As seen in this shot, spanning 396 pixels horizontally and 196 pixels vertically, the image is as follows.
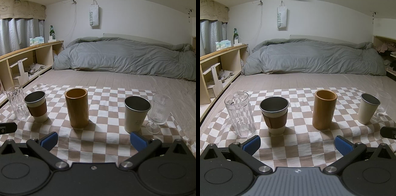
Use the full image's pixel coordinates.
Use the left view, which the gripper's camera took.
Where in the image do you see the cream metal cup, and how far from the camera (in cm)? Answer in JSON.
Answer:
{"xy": [136, 115], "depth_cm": 29.9}

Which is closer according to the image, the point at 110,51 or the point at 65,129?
the point at 65,129

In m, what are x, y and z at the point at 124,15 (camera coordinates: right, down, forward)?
(0.347, -1.082, 1.161)

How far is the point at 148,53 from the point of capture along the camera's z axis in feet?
3.774

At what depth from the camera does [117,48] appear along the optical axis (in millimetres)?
1176

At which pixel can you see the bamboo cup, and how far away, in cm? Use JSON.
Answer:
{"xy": [77, 108], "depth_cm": 33.2}

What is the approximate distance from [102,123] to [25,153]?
1.103ft

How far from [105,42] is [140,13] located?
67.7cm

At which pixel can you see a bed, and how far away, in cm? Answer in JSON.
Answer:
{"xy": [122, 80], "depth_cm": 96.8}

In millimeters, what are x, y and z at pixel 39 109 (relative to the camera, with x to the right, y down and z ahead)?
(-202, 37, 350)

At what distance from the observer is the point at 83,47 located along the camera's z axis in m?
1.176

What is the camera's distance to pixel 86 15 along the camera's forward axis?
120.8 centimetres

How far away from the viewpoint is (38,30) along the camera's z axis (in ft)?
3.967

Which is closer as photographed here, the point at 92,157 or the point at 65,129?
the point at 92,157

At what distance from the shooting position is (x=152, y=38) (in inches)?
49.48

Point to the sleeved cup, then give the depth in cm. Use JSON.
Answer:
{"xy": [36, 106], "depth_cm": 33.9}

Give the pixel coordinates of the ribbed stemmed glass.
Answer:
(158, 112)

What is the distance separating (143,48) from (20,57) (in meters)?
1.391

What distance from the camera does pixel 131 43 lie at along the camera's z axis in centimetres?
123.0

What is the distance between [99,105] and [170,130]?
31.5 centimetres

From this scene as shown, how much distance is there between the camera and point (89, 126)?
0.379 m

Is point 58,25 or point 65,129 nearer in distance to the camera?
point 65,129
